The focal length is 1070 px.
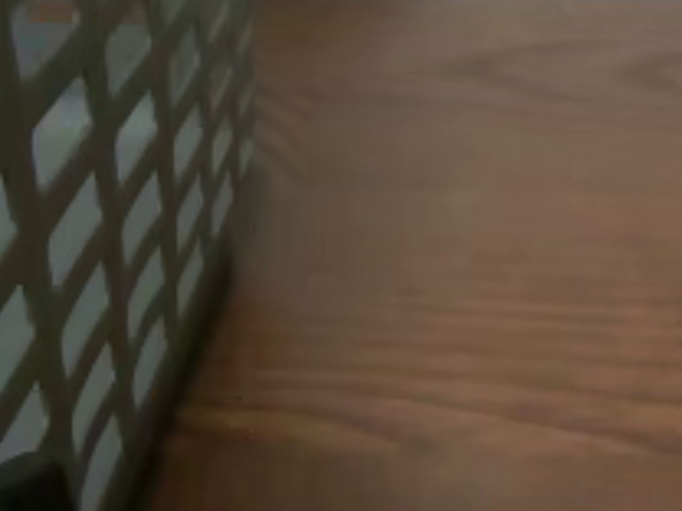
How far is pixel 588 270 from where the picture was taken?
389mm

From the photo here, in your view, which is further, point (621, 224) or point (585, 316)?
point (621, 224)

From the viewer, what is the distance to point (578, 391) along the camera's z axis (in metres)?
0.34

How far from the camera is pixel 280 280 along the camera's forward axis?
40.6 cm

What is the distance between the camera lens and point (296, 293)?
39.9 cm

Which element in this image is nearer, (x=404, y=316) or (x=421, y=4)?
(x=404, y=316)

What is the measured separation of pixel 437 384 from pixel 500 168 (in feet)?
0.42

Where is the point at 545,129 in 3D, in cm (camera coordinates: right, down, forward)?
(9.0, -5.5, 46.3)

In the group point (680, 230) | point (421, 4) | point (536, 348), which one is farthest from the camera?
point (421, 4)

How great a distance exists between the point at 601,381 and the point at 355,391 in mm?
79

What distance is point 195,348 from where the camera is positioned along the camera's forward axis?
1.241ft

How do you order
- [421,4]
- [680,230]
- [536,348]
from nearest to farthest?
[536,348] < [680,230] < [421,4]

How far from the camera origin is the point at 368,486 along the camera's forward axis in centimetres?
32.5

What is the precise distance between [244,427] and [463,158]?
16.2 centimetres

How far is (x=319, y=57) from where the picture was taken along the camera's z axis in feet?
1.77

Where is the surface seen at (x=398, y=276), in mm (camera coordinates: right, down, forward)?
(22, 8, 399)

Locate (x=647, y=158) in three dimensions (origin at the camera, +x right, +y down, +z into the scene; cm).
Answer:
(12.9, -4.0, 43.6)

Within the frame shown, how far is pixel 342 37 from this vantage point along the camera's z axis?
55.2cm

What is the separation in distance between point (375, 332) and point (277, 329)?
3.4 centimetres

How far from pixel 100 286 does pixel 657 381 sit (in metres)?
0.18

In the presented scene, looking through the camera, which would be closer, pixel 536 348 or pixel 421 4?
pixel 536 348

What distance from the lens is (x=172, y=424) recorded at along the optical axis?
0.36m
